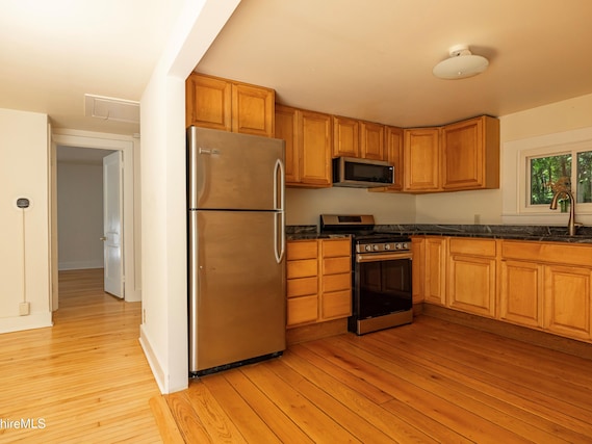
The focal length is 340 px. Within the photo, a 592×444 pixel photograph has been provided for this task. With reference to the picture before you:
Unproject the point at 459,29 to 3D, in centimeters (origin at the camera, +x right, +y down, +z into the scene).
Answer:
(96, -113, 199)

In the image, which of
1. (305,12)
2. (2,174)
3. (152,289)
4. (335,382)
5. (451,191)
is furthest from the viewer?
(451,191)

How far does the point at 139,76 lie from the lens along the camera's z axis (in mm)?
2597

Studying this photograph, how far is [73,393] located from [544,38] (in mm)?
3721

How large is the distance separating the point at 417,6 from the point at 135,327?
3.66 metres

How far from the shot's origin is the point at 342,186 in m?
4.00

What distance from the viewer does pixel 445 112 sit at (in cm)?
358

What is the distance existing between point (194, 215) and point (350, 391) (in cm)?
152

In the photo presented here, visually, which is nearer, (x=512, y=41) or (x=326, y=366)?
(x=512, y=41)

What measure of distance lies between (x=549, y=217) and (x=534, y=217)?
14cm

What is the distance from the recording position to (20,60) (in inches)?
91.9

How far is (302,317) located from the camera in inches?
118

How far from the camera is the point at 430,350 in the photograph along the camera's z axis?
282 centimetres

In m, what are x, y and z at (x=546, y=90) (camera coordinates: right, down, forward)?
(2.21, -1.16, 2.98)

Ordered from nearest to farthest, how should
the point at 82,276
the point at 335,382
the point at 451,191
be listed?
the point at 335,382 < the point at 451,191 < the point at 82,276

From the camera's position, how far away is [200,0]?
4.89 ft

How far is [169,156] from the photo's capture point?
86.7 inches

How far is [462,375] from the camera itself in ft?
7.72

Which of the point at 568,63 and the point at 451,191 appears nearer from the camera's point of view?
the point at 568,63

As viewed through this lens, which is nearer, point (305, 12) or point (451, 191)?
point (305, 12)

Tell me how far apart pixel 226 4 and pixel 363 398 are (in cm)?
221

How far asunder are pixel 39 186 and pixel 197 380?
9.09ft

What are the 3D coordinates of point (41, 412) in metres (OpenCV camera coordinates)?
(-1.49, 1.11, 2.00)
